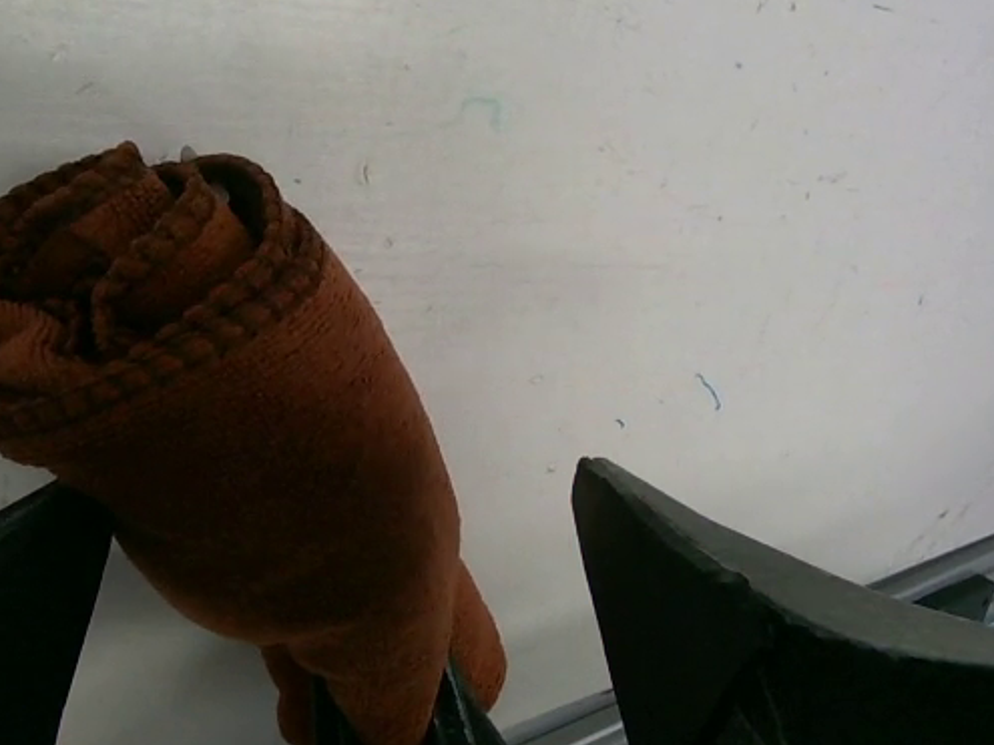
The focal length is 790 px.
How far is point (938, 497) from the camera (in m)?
0.43
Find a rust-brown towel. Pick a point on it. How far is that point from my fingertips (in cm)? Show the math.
Where the fingertips would meet: pixel (345, 471), depth ≈ 14.8 cm
Rust-brown towel: pixel (155, 334), depth ≈ 11.3 cm
Forward = object depth − fingertip depth = 11.3 − 14.8 = -3.5 cm
Right of the fingertips ≈ -2.6 cm
Down from the fingertips ≈ -2.5 cm
Total distance = √(forward² + right² + down²) = √((-3.5)² + (-2.6)² + (-2.5)²) = 5.0 cm
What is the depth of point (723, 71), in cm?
24.0
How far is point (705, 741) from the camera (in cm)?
9.1
